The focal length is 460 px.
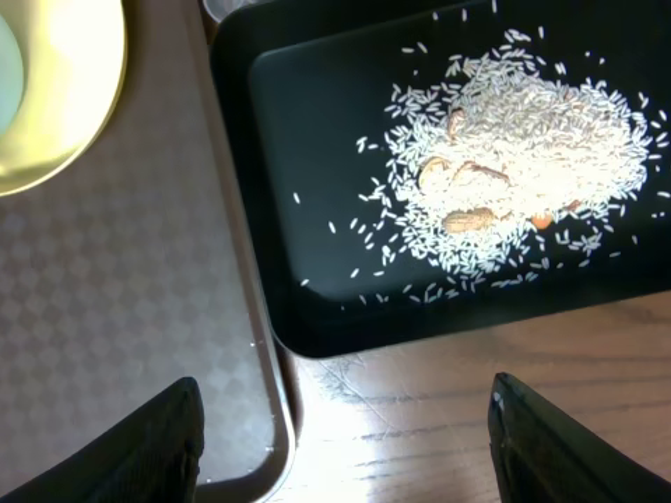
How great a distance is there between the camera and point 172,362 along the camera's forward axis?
0.949ft

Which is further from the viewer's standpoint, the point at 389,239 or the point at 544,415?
the point at 389,239

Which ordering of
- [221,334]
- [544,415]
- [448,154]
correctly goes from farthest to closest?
1. [221,334]
2. [448,154]
3. [544,415]

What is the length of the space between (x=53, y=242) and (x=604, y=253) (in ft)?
1.111

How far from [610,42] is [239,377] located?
0.970ft

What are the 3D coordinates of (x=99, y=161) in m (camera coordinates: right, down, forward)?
(-0.145, -0.056, 0.279)

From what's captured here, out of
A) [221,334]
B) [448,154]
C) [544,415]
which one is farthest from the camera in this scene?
[221,334]

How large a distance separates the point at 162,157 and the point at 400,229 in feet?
0.495

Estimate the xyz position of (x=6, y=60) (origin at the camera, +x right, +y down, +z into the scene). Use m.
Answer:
(-0.183, -0.106, 0.250)

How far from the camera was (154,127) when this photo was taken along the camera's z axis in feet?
0.901

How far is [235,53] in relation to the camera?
10.07 inches

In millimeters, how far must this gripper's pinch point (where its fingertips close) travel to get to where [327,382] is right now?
198

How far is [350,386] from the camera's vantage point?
0.286 metres

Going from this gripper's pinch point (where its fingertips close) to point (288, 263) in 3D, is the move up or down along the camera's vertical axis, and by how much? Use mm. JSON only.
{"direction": "up", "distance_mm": 27}

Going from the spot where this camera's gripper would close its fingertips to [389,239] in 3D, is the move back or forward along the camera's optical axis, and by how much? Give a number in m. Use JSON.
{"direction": "forward", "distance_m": 0.178}

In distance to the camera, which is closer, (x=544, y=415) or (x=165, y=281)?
(x=544, y=415)

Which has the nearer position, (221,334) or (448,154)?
(448,154)

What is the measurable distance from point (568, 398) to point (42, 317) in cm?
33.7

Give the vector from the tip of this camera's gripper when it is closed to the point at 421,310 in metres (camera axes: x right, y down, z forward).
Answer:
(0.052, 0.001, 0.179)

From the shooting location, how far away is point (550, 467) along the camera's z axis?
2.55 inches

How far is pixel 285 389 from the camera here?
0.287m

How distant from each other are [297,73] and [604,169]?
188 mm

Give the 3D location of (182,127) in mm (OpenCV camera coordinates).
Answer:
(-93, -75, 274)

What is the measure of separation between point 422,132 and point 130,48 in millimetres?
182

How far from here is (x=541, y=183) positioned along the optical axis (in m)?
0.262

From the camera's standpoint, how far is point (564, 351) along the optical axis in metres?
0.277

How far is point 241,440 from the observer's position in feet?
0.957
